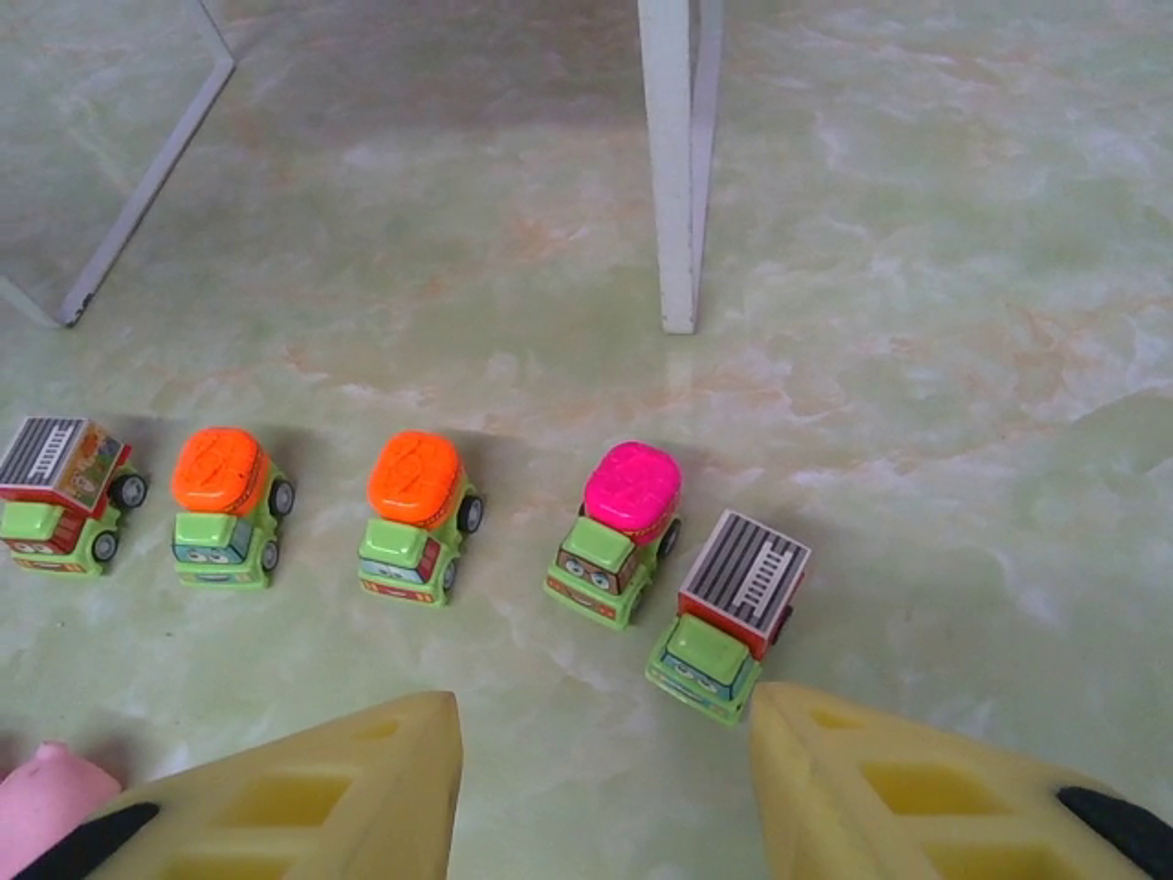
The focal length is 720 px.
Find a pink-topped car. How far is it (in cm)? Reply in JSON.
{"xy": [625, 530], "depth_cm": 20.9}
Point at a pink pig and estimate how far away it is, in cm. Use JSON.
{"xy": [55, 789], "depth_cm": 19.9}
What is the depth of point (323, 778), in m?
0.068
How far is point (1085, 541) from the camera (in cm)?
22.1
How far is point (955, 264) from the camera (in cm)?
28.1
